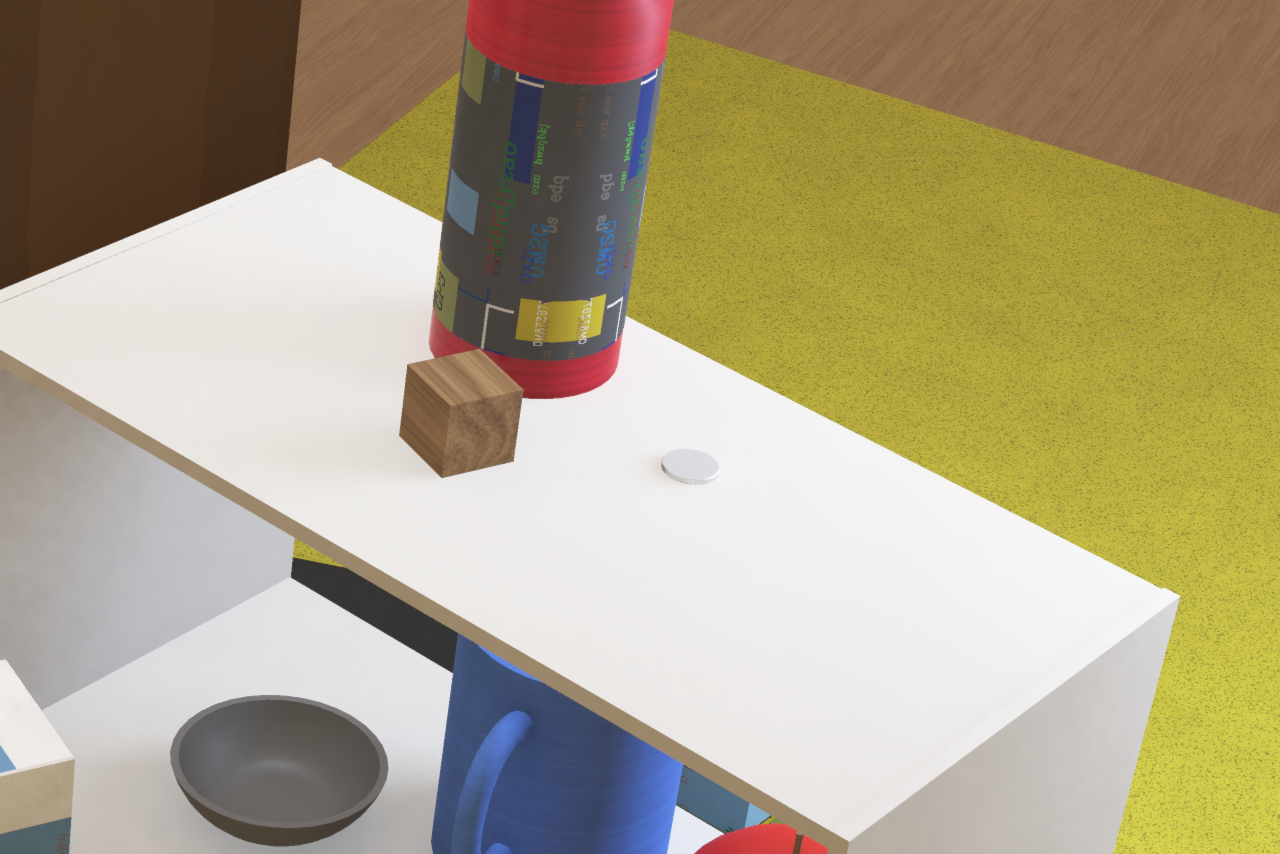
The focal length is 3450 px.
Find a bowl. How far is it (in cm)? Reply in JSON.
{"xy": [278, 768], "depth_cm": 125.6}
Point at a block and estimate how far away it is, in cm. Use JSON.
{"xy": [460, 413], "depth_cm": 109.1}
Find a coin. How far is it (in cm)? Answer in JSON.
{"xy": [690, 466], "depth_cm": 112.4}
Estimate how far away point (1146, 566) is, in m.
1.823
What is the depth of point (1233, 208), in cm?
220.3
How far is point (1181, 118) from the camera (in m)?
3.966
